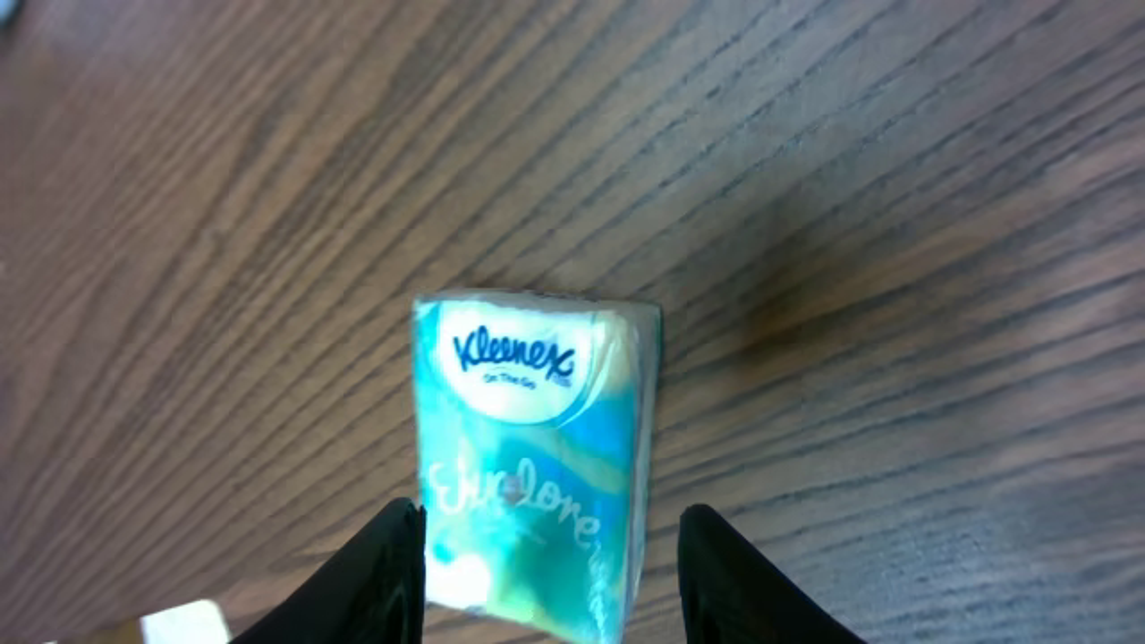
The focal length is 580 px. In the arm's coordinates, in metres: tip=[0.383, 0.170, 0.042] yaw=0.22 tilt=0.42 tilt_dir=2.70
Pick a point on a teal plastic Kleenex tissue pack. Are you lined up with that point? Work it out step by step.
Teal plastic Kleenex tissue pack: pixel (534, 364)
Spot straight below the gripper: (602, 477)
Offset right in the picture ≈ -0.015 m
Offset up in the picture ≈ 0.022 m
Picture right, in the arm's axes = (cos(yaw), sin(yaw)) = (cos(0.22), sin(0.22)) = (0.976, 0.218)
Picture up, in the arm's axes = (-sin(yaw), cos(yaw)) = (-0.218, 0.976)
Move = offset right · picture right + offset up · picture up = -0.015 · (0.976, 0.218) + 0.022 · (-0.218, 0.976) = (-0.019, 0.018) m
New position = tip + move = (0.383, 0.170) + (-0.019, 0.018) = (0.364, 0.188) m
Length of the move = √((-0.019)² + 0.018²) = 0.026 m
Lined up (within 0.02 m)? 0.026 ≥ 0.02, so no
